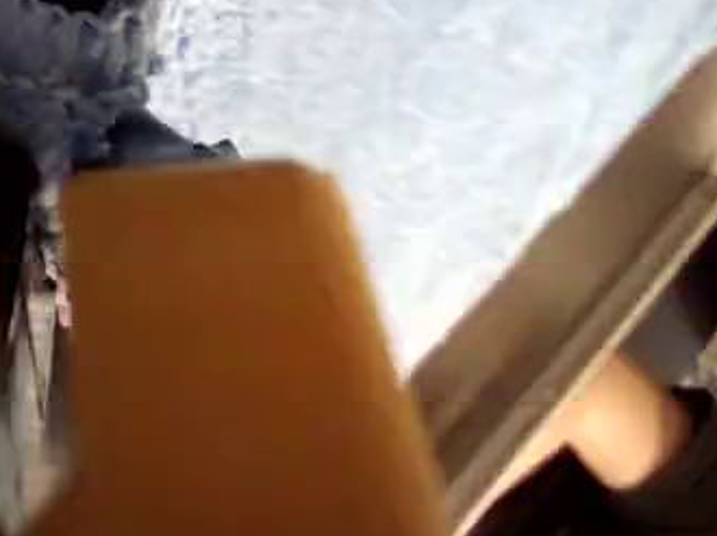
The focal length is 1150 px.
The camera is separated from the spot at pixel (639,430) by 100.7 centimeters.
Checking the spot at pixel (585,354) against the spot at pixel (659,517), the one with less depth is the spot at pixel (585,354).
The photo places the spot at pixel (700,532) at a depth of 103.4 centimeters.
The camera is separated from the spot at pixel (715,474) by 103.3 centimeters.
The direct distance between the spot at pixel (585,354) and the spot at pixel (659,517) works out to 37.2 centimeters.
